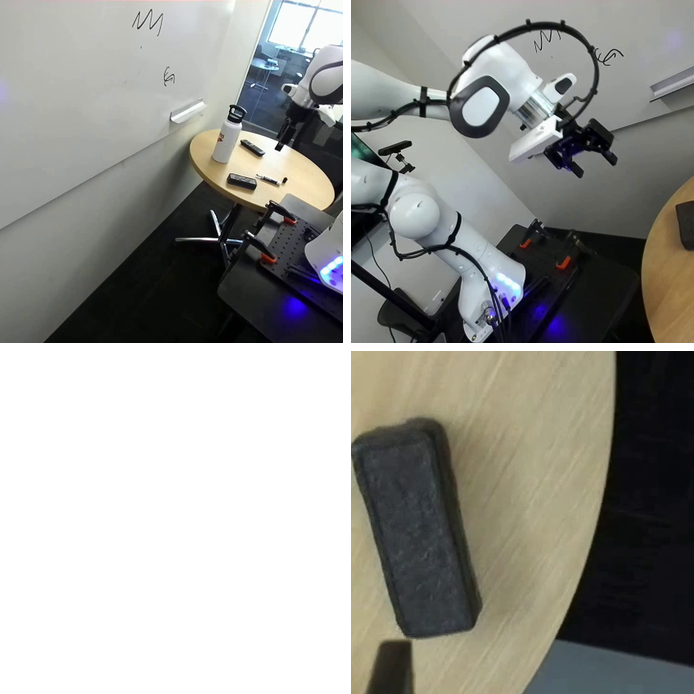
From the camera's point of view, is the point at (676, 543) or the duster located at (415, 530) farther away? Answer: The point at (676, 543).
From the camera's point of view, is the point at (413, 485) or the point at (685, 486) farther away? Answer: The point at (685, 486).
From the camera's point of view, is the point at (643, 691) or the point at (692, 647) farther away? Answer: The point at (692, 647).
